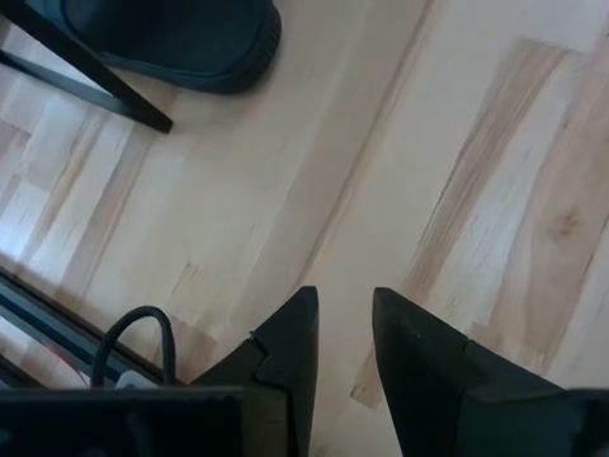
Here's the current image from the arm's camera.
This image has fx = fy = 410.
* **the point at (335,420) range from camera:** 23.2 centimeters
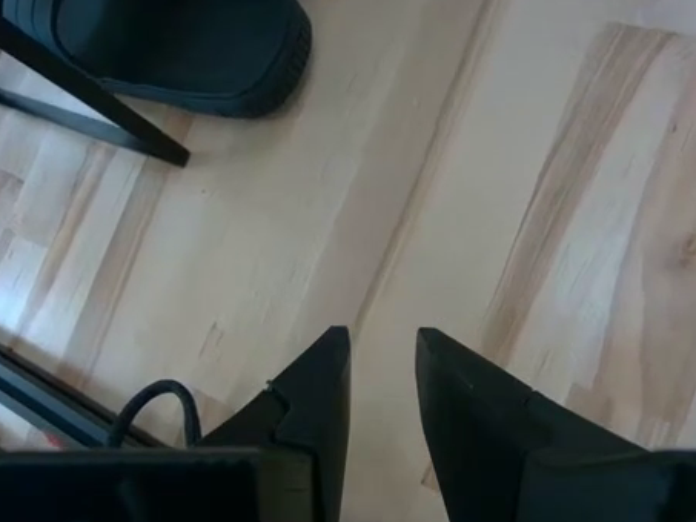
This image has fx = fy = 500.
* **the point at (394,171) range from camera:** 25.3 centimeters
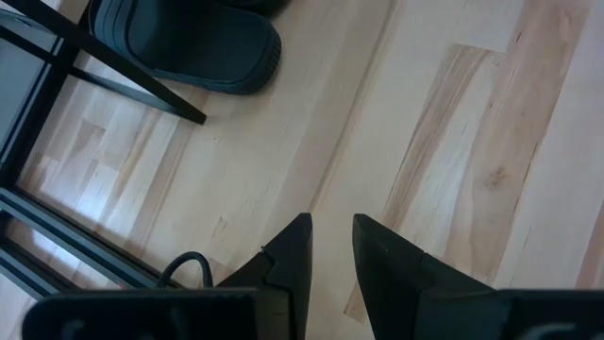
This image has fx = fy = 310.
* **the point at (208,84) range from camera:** 27.8 centimeters
